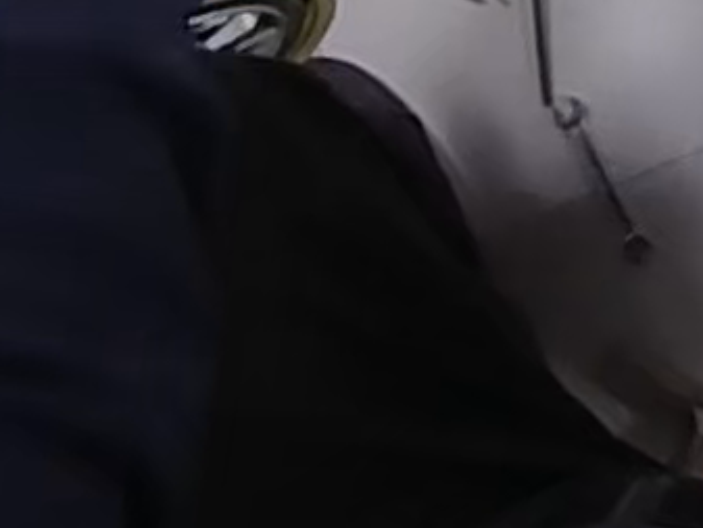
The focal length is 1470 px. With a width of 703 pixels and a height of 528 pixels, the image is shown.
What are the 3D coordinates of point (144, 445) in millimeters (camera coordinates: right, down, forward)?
(-43, 38, 328)

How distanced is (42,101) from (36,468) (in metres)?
0.073

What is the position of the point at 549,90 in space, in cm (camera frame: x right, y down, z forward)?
(13.2, -11.6, 97.4)

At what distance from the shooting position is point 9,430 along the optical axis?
0.308 metres

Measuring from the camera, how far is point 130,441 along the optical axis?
0.324 metres

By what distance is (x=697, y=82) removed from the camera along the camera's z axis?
0.928 metres

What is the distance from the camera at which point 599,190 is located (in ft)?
3.199

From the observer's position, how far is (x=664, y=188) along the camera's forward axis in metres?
0.954

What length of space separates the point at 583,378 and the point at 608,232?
0.104 m

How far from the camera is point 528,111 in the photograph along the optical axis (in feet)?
3.217

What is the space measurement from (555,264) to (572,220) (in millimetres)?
32

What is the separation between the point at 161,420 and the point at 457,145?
0.683 meters

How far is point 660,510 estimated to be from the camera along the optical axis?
520mm

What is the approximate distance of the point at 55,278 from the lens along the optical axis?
31.0 centimetres

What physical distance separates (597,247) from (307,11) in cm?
29.3

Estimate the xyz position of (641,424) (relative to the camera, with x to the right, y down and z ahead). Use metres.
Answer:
(0.190, 0.106, 0.955)

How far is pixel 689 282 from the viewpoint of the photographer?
0.957 metres
